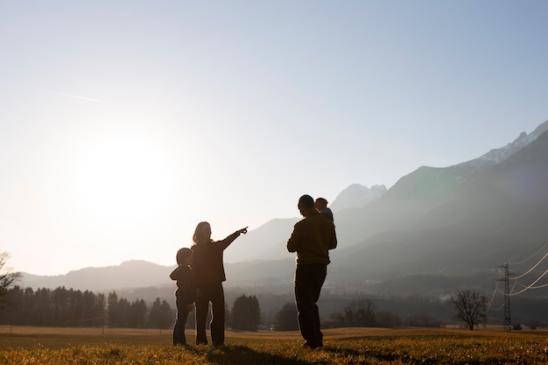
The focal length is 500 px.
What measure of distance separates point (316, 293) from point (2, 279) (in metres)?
63.6

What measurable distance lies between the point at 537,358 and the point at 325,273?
5.23 metres

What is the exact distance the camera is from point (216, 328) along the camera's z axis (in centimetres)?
1330

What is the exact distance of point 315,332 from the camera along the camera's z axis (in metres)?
12.0

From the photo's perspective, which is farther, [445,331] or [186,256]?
[445,331]

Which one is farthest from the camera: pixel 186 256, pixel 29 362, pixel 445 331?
pixel 445 331

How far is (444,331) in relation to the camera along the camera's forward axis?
186 ft

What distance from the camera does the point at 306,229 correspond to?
12344mm

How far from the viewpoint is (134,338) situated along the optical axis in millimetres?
77750

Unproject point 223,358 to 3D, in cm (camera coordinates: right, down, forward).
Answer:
(-97, 339, 968)

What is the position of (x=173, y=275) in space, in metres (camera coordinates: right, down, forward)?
(-2.79, 2.59, 13.98)

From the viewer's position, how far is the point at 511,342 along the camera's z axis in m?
14.0

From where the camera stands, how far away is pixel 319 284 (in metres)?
12.5

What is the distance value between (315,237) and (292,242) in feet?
1.88

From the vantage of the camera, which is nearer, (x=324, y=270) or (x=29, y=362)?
(x=29, y=362)

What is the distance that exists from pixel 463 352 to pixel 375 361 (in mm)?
2710

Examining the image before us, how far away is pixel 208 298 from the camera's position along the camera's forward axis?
13.7 meters

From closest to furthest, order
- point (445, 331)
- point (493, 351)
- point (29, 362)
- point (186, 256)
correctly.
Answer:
point (29, 362)
point (493, 351)
point (186, 256)
point (445, 331)

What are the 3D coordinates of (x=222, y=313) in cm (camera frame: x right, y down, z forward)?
(-140, 359, 1371)

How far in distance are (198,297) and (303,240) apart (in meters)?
3.58

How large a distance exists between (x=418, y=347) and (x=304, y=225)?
13.1 ft

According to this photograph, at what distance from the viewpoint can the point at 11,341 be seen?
6053 cm
